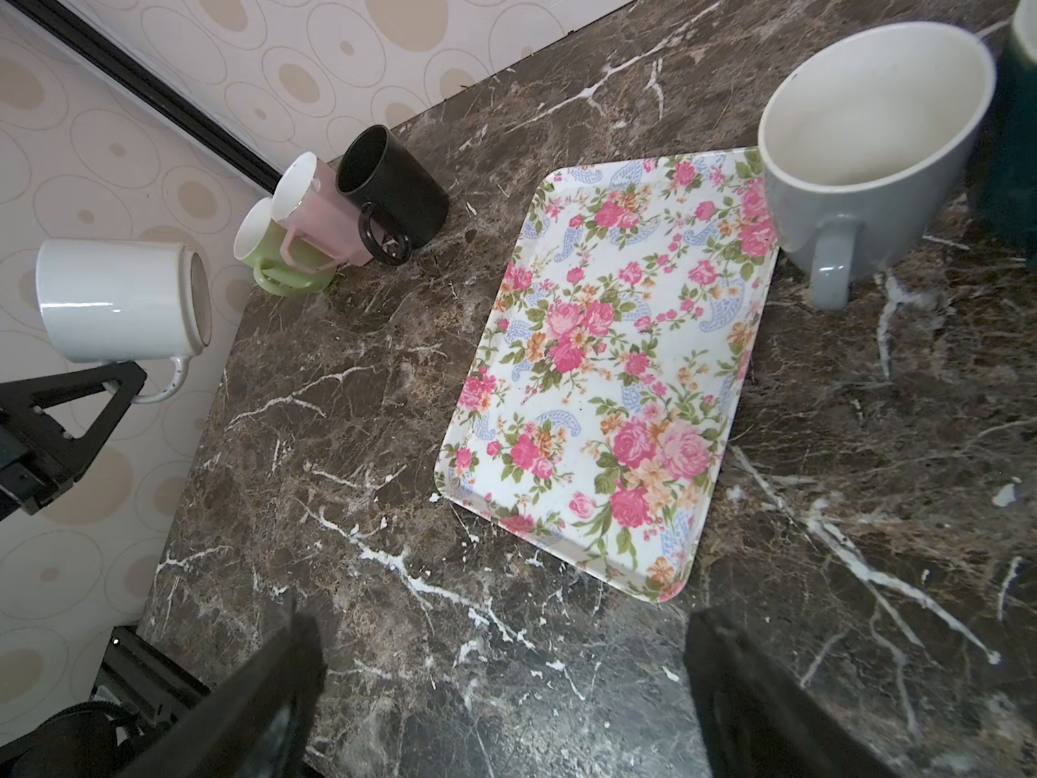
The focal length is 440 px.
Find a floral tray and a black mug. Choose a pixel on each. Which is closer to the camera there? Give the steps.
Floral tray: at (592, 420), depth ≈ 32.1 cm
Black mug: at (384, 180), depth ≈ 43.8 cm
Depths: 32.1 < 43.8
Closer to the camera: floral tray
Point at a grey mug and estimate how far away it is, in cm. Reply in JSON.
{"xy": [868, 123], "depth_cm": 22.1}
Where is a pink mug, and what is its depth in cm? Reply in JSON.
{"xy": [310, 209], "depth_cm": 47.1}
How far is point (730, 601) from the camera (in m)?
0.245
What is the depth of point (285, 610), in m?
0.444
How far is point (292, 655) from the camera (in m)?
0.082
